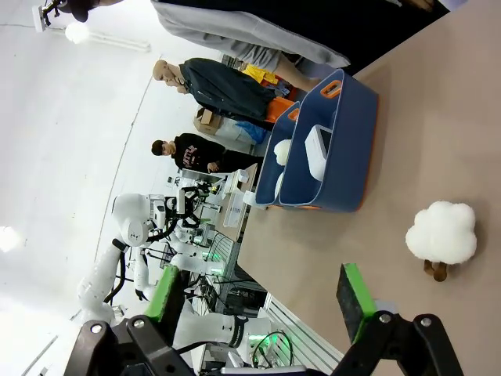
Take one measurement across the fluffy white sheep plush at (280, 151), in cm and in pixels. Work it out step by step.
Physical size ≈ 6.4 cm
Endpoints: (278, 164), (283, 140)
Apparent size = √((283 - 278)² + (164 - 140)²) = 25 px
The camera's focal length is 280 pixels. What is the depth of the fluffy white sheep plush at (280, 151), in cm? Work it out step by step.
Depth = focal length · physical size / apparent size = 280 · 6.4 / 25 = 71.7 cm
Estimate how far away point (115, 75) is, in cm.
382.7
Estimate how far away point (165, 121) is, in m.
4.105
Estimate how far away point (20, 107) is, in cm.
323.8
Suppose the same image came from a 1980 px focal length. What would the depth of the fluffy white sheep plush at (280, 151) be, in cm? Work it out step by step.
Depth = focal length · physical size / apparent size = 1980 · 6.4 / 25 = 506.9 cm
